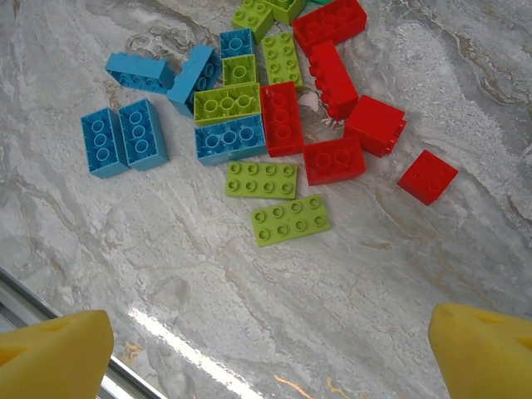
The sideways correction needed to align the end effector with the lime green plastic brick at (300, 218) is 28 millimeters right.
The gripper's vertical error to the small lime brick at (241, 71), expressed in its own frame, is 51 millimeters up.
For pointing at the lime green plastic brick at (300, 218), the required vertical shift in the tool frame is down.
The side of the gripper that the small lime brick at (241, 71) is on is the left.
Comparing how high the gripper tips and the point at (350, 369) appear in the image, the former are higher.
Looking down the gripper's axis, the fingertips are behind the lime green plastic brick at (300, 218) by 175 millimeters.
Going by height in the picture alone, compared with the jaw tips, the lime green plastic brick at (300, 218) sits higher.
